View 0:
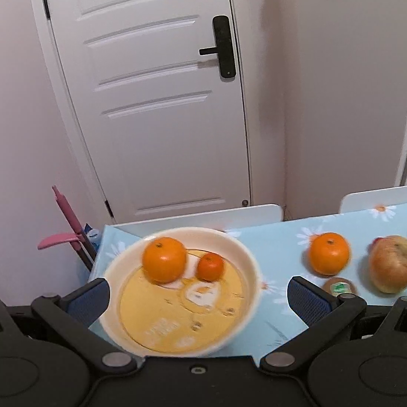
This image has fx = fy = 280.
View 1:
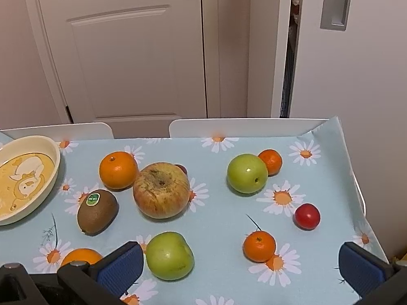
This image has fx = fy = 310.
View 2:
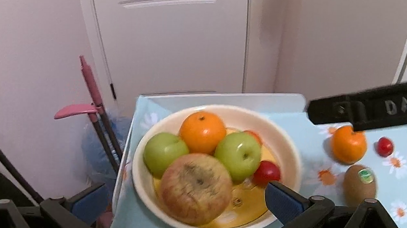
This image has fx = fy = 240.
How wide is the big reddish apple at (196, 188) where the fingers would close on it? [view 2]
Around 7.3 cm, I'd say.
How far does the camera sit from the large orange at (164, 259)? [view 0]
It's roughly 34.0 cm from the lens.
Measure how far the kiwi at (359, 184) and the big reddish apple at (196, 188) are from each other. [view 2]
Close to 20.3 cm.
